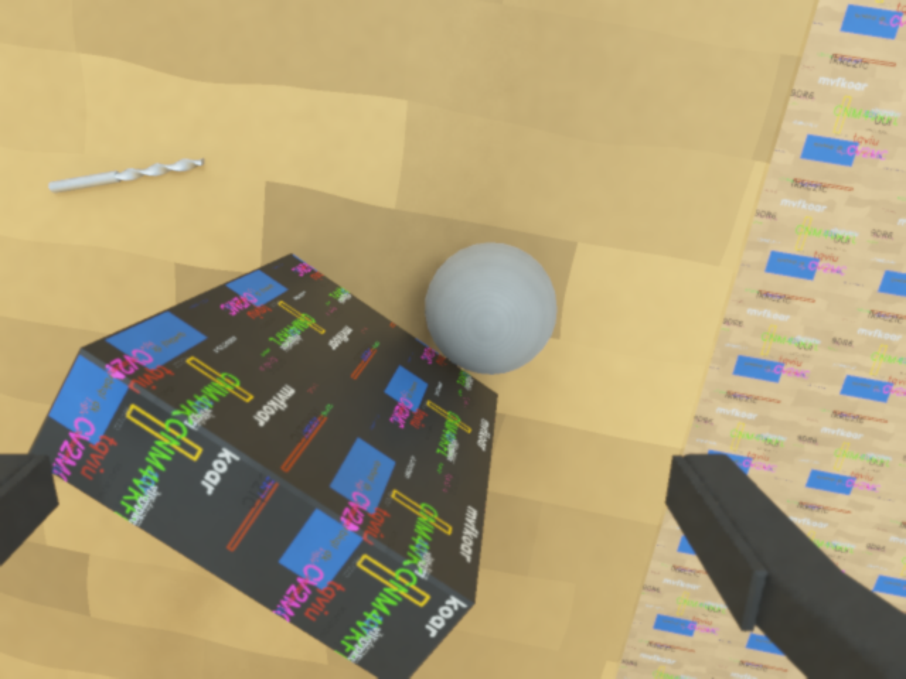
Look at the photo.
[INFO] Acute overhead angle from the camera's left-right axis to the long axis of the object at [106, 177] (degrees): 9 deg
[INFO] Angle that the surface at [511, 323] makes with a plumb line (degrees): 69 deg
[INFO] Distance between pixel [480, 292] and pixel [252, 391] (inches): 3 inches
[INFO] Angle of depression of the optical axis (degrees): 72 deg
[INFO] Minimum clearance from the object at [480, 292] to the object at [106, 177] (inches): 3 inches
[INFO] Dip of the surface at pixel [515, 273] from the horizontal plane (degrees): 52 deg
